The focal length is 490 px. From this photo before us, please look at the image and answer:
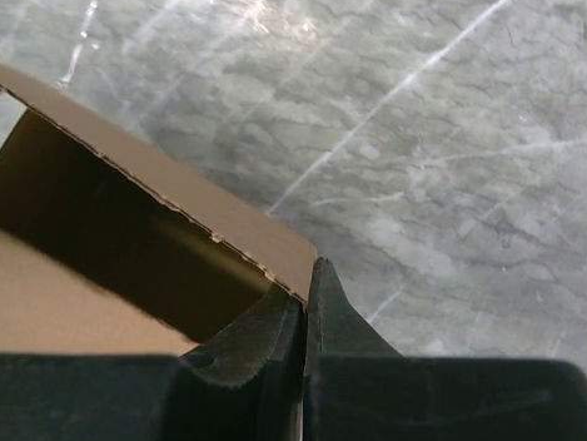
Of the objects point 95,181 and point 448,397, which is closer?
point 448,397

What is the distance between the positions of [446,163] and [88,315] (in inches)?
6.57

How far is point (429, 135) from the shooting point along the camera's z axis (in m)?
0.232

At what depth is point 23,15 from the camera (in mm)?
251

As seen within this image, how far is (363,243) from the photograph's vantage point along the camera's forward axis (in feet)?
0.810

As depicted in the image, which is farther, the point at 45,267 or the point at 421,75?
the point at 421,75

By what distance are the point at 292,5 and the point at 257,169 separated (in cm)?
8.0

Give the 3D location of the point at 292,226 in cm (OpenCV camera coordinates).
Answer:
(0.0, 0.3, 25.1)

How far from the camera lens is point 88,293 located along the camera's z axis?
0.167m

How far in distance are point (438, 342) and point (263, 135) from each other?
13.8cm

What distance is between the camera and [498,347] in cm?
24.7

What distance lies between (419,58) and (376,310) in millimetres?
126

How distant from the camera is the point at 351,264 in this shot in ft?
0.820

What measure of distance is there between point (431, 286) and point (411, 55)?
0.113 m

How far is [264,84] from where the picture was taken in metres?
0.239

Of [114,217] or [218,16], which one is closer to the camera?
[114,217]

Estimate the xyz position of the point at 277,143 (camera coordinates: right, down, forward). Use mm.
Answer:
(-8, -38, 244)

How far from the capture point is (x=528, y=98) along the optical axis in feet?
0.730

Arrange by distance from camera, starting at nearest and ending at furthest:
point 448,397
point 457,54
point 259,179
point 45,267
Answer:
point 448,397 → point 45,267 → point 457,54 → point 259,179

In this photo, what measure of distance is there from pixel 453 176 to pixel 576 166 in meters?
0.058

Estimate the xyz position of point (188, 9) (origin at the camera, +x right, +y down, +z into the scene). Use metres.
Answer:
(-0.050, -0.102, 0.238)

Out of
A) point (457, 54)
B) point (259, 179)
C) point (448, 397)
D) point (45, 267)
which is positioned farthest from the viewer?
point (259, 179)

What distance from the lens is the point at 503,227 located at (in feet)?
0.772
